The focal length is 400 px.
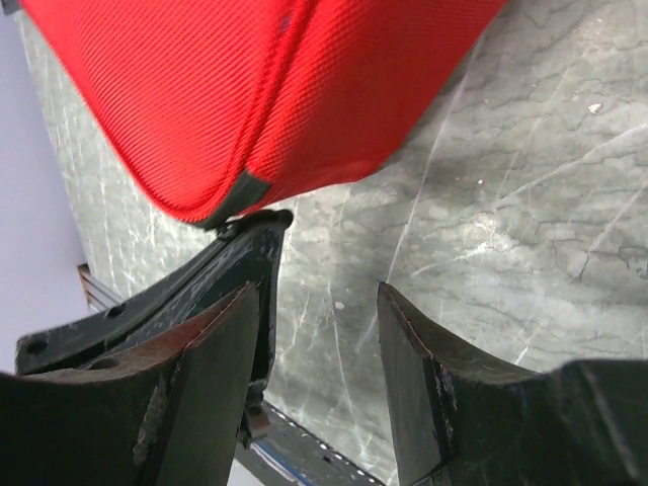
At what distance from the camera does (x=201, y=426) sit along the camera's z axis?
0.280 feet

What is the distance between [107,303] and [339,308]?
54.7cm

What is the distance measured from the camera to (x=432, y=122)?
0.176m

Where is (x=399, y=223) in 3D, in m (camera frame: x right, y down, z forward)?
(0.035, -0.009, 0.205)

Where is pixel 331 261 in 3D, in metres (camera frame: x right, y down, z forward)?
(0.000, 0.013, 0.249)

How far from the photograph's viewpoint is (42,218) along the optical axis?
65.2 centimetres

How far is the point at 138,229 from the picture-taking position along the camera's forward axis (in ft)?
1.516

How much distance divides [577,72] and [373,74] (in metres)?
0.075

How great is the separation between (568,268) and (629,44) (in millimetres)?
79

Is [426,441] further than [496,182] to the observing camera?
No

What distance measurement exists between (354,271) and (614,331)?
0.129 m

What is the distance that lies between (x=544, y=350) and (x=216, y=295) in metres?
0.144

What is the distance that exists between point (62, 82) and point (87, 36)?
447 millimetres

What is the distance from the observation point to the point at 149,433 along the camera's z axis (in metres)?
0.062

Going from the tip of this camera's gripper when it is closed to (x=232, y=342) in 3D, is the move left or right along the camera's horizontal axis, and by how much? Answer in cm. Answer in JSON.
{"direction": "left", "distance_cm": 2.2}

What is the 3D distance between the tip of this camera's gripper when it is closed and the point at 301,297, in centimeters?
13.5

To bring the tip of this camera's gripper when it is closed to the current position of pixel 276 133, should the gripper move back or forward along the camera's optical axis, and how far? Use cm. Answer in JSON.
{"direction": "back", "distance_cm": 3.1}

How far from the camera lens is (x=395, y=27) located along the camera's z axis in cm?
10.6

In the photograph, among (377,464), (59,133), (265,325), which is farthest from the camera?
(59,133)

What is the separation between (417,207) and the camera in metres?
0.194

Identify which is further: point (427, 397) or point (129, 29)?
point (129, 29)

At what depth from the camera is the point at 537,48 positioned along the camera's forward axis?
0.462 feet

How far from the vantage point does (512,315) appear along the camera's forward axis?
0.581 ft

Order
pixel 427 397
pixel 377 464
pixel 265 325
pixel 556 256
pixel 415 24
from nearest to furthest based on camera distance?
pixel 427 397 < pixel 415 24 < pixel 556 256 < pixel 265 325 < pixel 377 464

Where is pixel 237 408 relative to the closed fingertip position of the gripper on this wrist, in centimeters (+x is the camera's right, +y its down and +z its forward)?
(-2.2, 3.0, -3.4)

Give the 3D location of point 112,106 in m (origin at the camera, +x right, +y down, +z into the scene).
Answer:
(-0.086, -0.053, 0.156)
